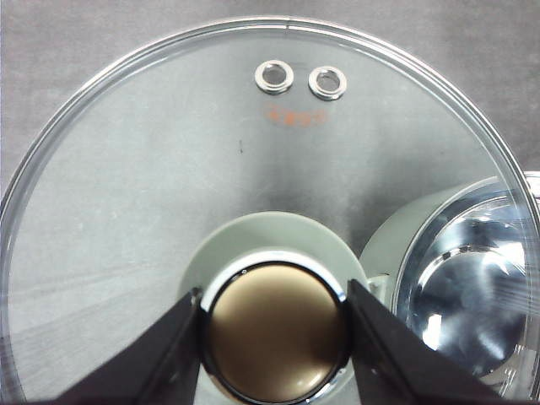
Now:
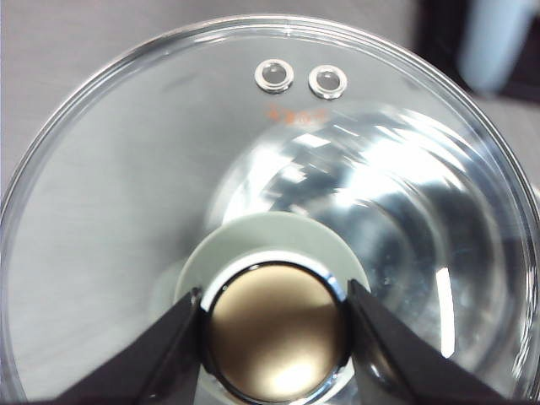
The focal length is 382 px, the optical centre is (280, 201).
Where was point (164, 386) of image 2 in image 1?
on the gripper
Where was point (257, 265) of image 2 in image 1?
moved
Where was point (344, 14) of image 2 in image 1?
[524, 87]
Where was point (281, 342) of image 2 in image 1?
moved
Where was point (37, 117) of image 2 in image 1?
[229, 106]
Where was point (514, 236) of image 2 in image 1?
out of view
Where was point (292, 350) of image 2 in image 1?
moved
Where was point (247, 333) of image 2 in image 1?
moved
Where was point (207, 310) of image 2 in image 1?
on the gripper
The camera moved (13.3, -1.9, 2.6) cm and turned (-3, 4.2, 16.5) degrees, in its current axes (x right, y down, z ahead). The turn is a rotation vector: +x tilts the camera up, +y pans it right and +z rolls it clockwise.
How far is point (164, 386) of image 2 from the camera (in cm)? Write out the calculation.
In image 1: it moves with the camera, so can't triangulate
Estimated depth ≈ 8.5 cm
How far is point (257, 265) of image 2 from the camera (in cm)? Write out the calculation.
In image 1: it moved, so can't triangulate
Estimated depth ≈ 10.9 cm
